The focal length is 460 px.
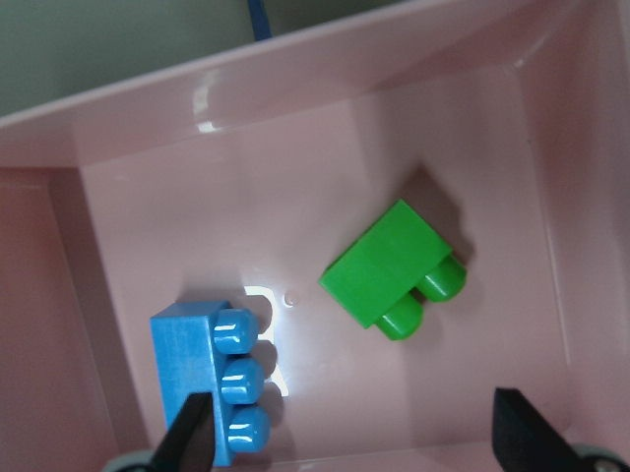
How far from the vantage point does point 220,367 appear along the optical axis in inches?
10.63

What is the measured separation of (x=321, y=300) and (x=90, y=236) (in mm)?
160

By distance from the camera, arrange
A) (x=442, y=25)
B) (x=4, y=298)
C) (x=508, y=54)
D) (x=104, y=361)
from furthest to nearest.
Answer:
1. (x=104, y=361)
2. (x=4, y=298)
3. (x=508, y=54)
4. (x=442, y=25)

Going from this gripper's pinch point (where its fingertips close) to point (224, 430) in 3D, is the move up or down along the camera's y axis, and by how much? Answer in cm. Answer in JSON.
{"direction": "down", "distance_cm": 5.7}

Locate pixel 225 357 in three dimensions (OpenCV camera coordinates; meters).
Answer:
(-0.055, 0.073, 0.275)

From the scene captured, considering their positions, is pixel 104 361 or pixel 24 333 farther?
pixel 104 361

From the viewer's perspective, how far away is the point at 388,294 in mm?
240

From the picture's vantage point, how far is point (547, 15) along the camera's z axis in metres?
0.185

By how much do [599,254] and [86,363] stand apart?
0.314 meters

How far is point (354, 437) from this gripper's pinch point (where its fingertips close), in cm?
15.1

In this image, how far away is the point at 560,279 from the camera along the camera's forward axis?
252 mm

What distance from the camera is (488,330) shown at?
0.884 ft

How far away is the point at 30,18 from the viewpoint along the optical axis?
0.958 feet

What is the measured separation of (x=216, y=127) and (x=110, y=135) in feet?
0.191

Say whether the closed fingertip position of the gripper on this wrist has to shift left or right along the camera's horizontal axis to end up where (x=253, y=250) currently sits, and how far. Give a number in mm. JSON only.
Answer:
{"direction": "left", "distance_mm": 52}

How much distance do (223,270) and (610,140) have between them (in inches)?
8.50

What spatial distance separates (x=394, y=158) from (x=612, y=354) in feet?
0.477

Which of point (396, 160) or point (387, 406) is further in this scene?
point (387, 406)

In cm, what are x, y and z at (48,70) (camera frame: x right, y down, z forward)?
(-17.3, -10.7, 29.5)

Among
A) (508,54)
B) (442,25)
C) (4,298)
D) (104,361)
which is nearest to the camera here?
(442,25)

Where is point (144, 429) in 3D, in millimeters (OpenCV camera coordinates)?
(-121, 135, 319)

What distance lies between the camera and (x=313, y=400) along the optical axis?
29.5 centimetres

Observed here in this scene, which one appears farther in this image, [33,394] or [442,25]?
[33,394]

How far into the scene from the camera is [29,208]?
291 mm

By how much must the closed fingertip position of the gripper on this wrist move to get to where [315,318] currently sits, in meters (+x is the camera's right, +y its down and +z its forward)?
(-0.013, -0.006, 0.126)

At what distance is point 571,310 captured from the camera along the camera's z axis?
244 millimetres

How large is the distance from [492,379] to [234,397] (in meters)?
0.154
